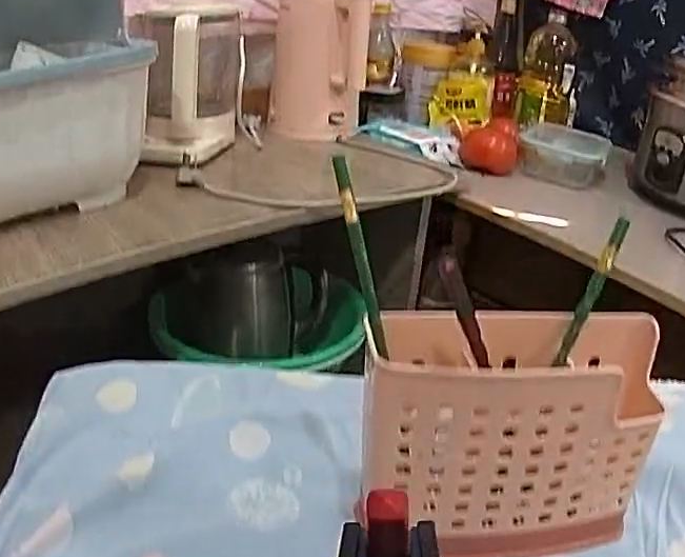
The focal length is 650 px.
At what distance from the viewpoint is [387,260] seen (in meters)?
1.051

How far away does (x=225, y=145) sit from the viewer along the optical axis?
0.944 metres

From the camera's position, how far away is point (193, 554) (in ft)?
1.225

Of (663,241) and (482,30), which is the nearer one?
(663,241)

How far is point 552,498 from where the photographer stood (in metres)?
0.371

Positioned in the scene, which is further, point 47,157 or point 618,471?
point 47,157

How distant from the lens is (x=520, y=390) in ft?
1.082

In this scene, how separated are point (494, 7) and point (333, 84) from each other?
52.9 centimetres

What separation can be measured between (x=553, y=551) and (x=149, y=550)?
26.6cm

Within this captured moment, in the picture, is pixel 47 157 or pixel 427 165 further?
pixel 427 165

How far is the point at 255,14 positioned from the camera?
1032 mm

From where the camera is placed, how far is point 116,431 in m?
0.457

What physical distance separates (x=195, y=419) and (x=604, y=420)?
29.4 cm

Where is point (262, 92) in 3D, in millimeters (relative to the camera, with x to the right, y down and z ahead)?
(-141, -328, 1100)

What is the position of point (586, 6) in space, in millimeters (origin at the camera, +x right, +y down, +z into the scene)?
(507, -602, 1244)

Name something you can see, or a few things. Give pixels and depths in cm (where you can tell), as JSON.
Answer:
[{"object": "red chopstick", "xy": [388, 521]}, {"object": "blue spotted cloth", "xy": [199, 532], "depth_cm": 39.0}, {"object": "pink perforated utensil holder", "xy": [509, 442], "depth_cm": 34.5}, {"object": "kettle", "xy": [315, 63], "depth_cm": 97.7}, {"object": "counter", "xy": [136, 226], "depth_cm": 68.4}]

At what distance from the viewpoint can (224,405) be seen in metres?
0.488

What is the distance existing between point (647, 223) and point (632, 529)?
2.136ft
